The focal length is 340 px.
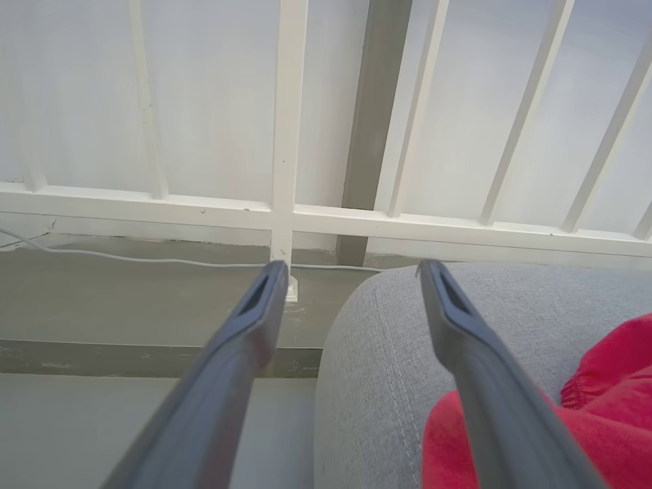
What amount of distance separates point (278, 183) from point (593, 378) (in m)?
0.47

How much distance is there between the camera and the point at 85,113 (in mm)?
701

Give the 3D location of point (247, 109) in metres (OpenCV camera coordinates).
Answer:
(-0.168, -0.290, 0.718)

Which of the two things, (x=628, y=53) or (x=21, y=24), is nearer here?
(x=21, y=24)

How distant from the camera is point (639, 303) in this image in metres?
0.26

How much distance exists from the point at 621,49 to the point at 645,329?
0.88m

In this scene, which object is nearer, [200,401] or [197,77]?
[200,401]

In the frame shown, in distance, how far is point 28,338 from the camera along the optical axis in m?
0.51

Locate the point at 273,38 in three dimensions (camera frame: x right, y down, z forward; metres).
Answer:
(-0.103, -0.403, 0.648)

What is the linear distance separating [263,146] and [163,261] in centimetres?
32.9

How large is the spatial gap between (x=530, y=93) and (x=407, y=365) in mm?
517

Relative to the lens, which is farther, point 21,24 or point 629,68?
point 629,68

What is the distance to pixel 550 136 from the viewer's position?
0.79 m

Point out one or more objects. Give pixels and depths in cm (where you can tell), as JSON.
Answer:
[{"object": "white railing", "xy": [286, 136], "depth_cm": 51.3}, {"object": "grey seat", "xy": [382, 354], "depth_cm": 24.3}, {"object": "thin cable", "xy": [145, 260]}]

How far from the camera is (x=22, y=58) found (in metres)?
0.64

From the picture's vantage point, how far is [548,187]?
85.4 centimetres

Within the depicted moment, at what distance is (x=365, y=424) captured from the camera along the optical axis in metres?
0.22

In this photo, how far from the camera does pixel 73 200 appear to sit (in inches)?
21.15
